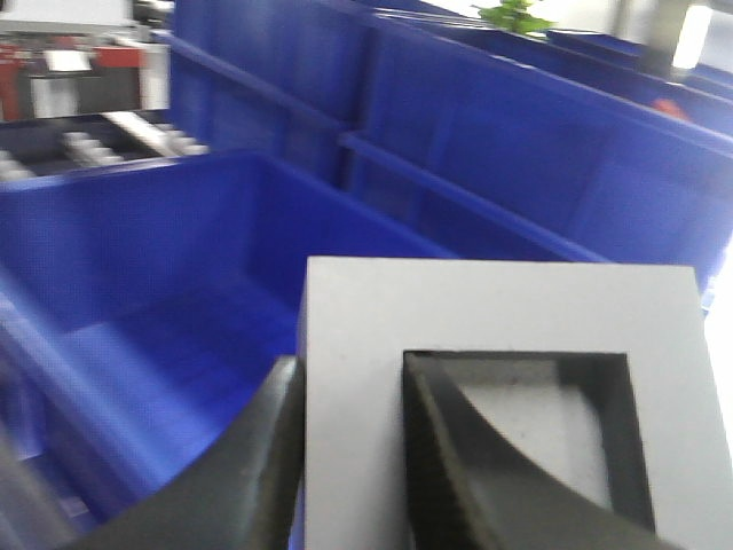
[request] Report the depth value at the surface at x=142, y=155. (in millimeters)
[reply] ~987 mm
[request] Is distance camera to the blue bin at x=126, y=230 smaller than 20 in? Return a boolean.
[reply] false
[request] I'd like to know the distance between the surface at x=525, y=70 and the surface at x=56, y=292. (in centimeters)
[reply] ~53.4 cm
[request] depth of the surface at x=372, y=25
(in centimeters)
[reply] ~73.6 cm
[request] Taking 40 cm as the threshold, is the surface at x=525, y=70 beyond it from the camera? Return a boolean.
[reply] true
